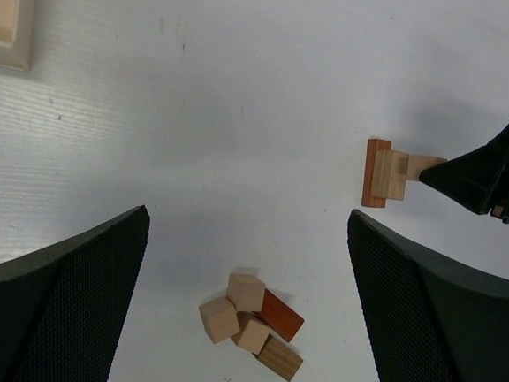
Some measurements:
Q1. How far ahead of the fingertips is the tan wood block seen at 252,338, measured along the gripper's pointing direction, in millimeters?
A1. 14 mm

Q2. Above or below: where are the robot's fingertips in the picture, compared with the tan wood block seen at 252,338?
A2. above

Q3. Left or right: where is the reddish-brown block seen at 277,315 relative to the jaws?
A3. right

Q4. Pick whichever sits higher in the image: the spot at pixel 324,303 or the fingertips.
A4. the fingertips

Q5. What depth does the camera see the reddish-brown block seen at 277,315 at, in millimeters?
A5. 381 mm

